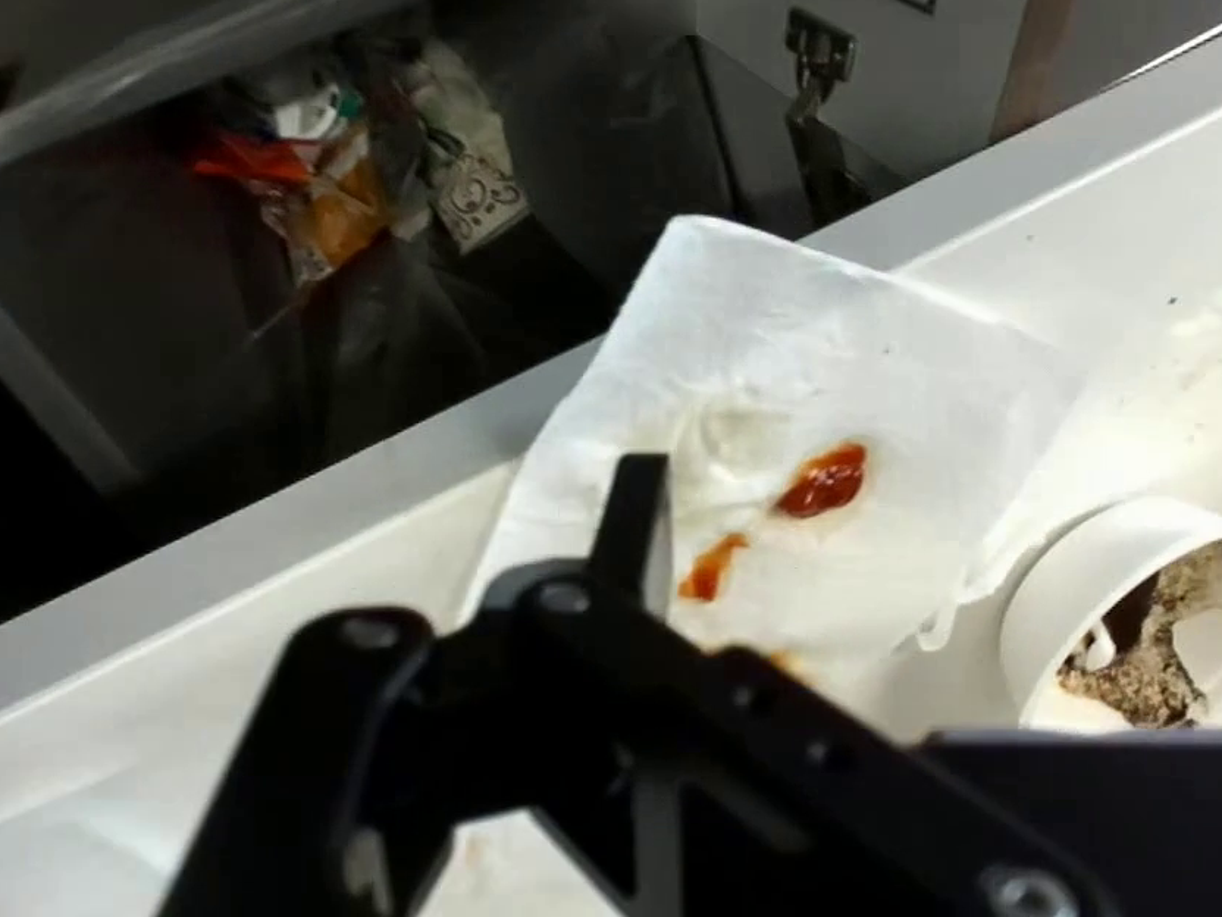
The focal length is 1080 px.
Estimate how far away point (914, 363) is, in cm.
36.4
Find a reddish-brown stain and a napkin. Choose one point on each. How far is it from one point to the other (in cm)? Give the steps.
Reddish-brown stain: pixel (829, 481), depth ~ 37.8 cm
Napkin: pixel (783, 360), depth ~ 33.9 cm
Difference across the image ~ 4.5 cm
Depth difference = 37.8 - 33.9 = 3.9 cm
Total distance = sqrt(difference across the image**2 + depth difference**2) = sqrt(4.5**2 + 3.9**2) = 6.0 cm
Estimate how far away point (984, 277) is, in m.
0.361
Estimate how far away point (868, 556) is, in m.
0.410
